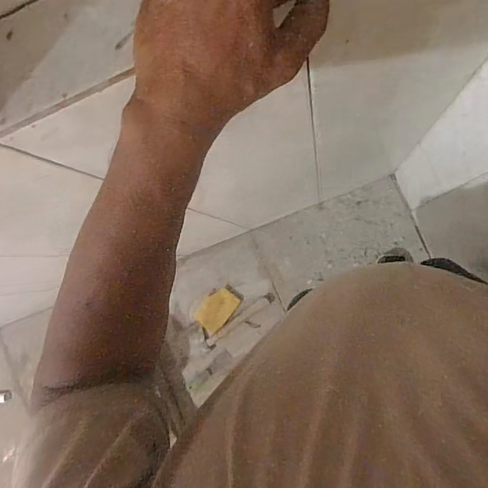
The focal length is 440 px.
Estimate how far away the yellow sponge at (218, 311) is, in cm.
143.7
